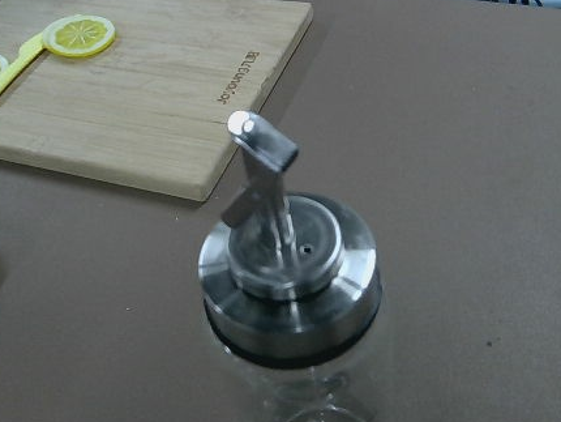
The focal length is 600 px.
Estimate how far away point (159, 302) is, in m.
0.363
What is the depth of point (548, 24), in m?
0.514
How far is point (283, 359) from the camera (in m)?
0.162
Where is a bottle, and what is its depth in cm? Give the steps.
Location: (288, 273)
Endpoints: (209, 322), (383, 294)
Apparent size = sqrt((383 - 209)^2 + (322 - 294)^2) = 176 px
True size: about 5.0 cm
Depth = focal length * true size / apparent size = 600 * 5.0 / 176 = 17.0 cm
